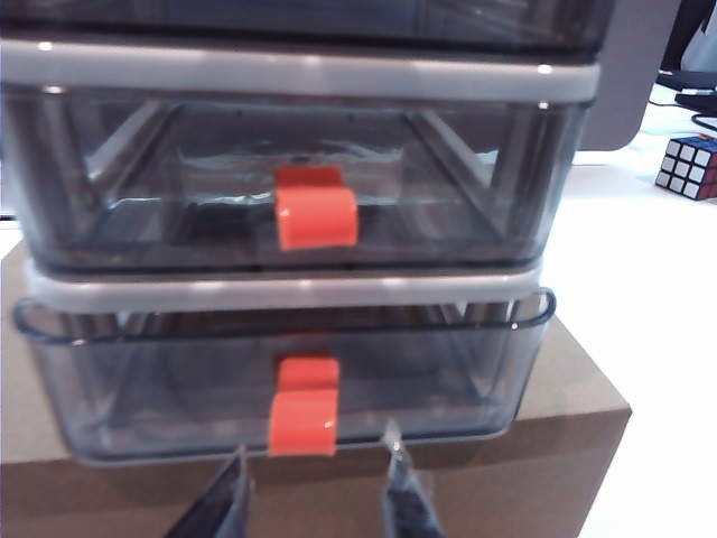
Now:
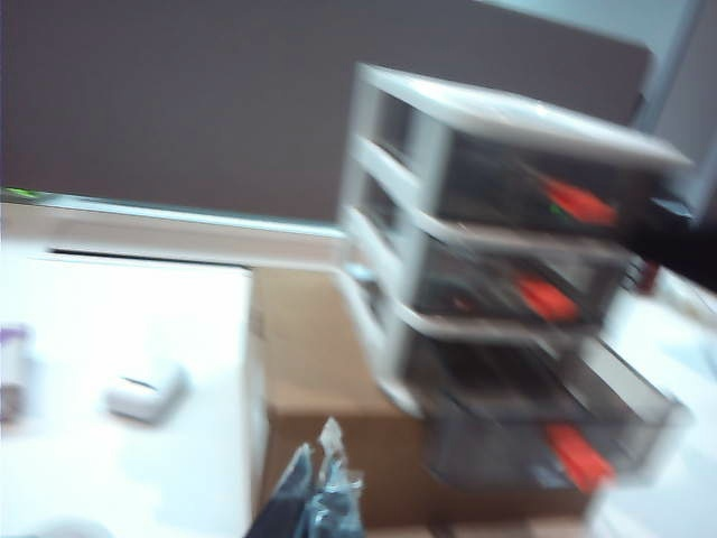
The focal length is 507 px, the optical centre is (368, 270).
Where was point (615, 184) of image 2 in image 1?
out of view
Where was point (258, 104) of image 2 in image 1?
out of view
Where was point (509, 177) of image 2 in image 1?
out of view
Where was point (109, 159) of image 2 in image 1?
out of view
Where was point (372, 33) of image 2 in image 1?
out of view
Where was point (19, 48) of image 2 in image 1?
out of view
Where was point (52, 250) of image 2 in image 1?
out of view
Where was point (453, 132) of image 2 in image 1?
out of view
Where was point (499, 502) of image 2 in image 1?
out of view
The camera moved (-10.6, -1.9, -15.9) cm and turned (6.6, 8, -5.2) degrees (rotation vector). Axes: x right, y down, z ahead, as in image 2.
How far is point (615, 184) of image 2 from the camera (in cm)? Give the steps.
Same point in image 1: out of view, so can't triangulate
Depth ≈ 26.7 cm
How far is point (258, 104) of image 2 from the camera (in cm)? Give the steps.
Same point in image 1: out of view, so can't triangulate
Depth ≈ 63.2 cm
